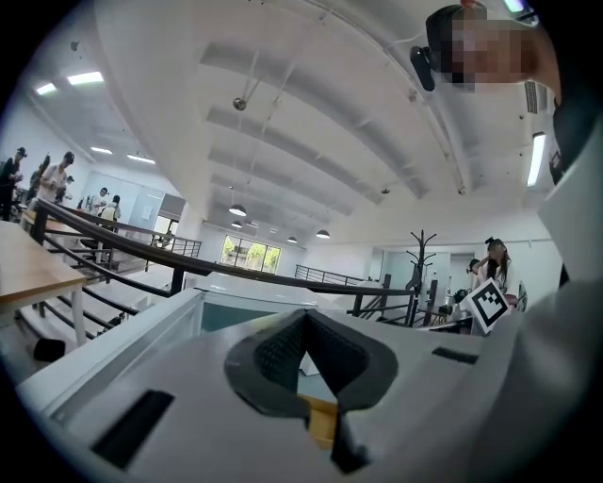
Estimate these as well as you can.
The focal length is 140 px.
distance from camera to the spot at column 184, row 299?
approximately 21.4 centimeters
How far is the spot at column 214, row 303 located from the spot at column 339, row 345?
approximately 36.1 centimeters
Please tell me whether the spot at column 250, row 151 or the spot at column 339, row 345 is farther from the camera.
the spot at column 250, row 151
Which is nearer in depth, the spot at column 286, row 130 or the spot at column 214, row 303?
the spot at column 214, row 303
